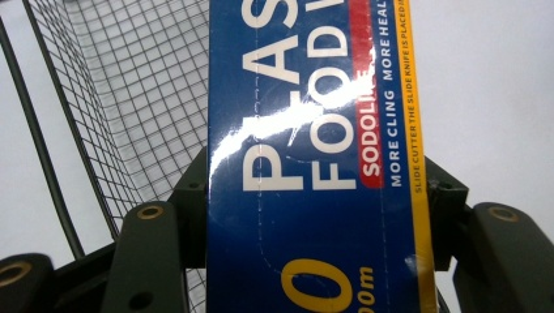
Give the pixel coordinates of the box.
x=314, y=162
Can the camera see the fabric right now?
no
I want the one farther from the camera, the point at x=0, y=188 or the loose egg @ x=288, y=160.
No loose egg in view, so I can't say.
